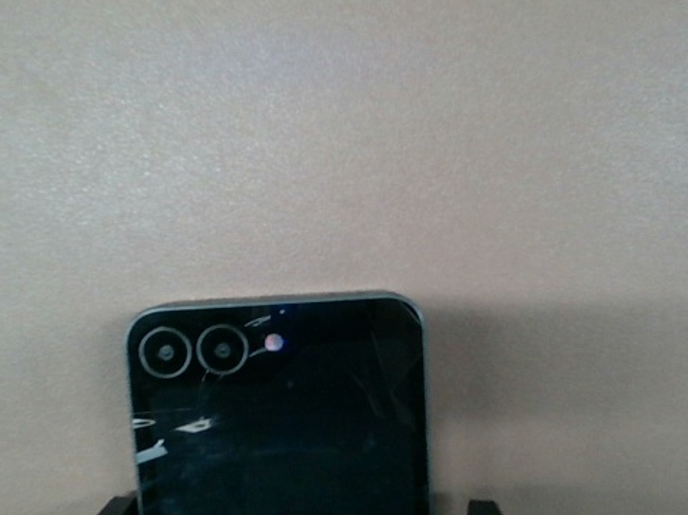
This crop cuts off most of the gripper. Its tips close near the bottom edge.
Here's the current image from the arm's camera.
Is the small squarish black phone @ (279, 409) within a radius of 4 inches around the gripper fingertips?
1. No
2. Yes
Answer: 2. Yes
